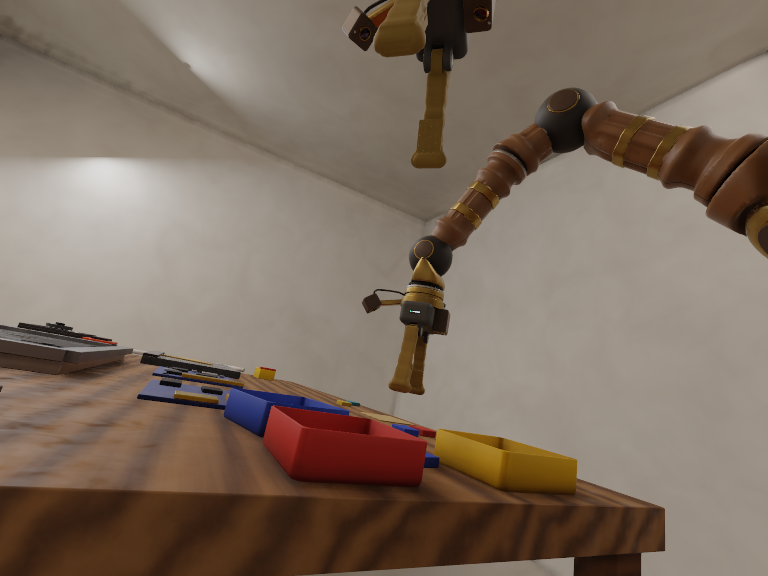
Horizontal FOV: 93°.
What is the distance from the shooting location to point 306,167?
3853mm

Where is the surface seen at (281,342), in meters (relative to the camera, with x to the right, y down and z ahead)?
(-0.994, 0.528, 3.516)

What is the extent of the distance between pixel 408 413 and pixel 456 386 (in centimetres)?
77.1

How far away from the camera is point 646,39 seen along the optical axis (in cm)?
196.4

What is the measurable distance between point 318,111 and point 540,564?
353.5 centimetres

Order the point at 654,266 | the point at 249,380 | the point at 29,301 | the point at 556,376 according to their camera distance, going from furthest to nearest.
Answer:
the point at 29,301 → the point at 556,376 → the point at 654,266 → the point at 249,380

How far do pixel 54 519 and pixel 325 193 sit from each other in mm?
3947

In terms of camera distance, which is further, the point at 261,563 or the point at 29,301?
the point at 29,301

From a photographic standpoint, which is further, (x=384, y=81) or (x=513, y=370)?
(x=513, y=370)

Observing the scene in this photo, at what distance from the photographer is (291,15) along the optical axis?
2212 millimetres

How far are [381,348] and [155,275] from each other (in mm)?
2273

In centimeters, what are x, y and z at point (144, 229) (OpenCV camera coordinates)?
(-204.4, -49.9, 309.5)

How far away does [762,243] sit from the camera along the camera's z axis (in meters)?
0.403

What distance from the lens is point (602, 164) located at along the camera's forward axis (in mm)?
2578

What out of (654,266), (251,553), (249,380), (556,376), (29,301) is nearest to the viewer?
(251,553)

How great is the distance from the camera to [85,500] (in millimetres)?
221

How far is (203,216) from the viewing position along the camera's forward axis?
333.3 cm

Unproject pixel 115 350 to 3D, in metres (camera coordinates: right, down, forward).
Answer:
(-0.760, 0.177, 1.026)

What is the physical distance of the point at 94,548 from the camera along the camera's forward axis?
0.721 ft

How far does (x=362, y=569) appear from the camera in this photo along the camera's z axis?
0.971 feet

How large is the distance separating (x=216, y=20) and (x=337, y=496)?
2.979m

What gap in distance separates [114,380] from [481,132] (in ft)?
9.459

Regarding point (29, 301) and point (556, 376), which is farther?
point (29, 301)
